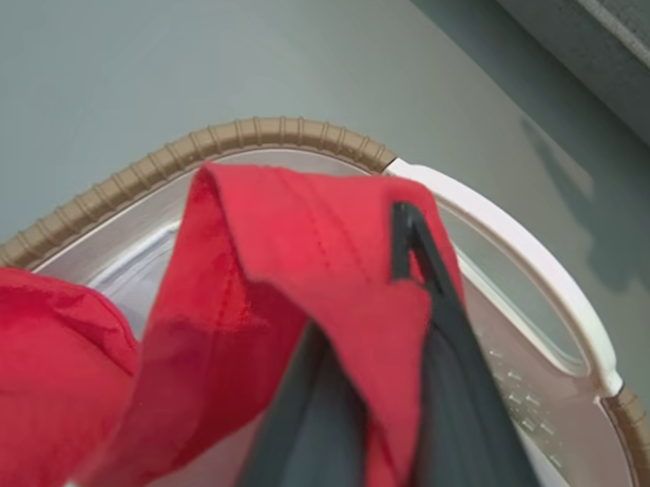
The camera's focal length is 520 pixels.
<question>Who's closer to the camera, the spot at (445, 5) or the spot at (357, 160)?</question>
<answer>Comparing the spot at (445, 5) and the spot at (357, 160), the smaller distance from the camera belongs to the spot at (357, 160).</answer>
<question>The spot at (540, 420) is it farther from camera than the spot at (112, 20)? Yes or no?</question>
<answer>No</answer>
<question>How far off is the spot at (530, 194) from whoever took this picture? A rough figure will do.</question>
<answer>The estimated depth of the spot at (530, 194) from the camera is 374 mm.</answer>
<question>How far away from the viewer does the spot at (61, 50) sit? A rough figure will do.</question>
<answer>Judging by eye, the spot at (61, 50) is 349 mm from the camera.</answer>
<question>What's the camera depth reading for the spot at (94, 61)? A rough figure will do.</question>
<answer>Seen from the camera, the spot at (94, 61) lies at a depth of 351 mm.</answer>
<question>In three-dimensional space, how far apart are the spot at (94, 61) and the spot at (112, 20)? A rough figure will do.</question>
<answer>In the real scene, the spot at (94, 61) and the spot at (112, 20) are separated by 35 mm, point to point.</answer>
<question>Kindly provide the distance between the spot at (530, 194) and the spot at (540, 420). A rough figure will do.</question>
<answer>distance from the spot at (530, 194) to the spot at (540, 420) is roughly 201 mm</answer>
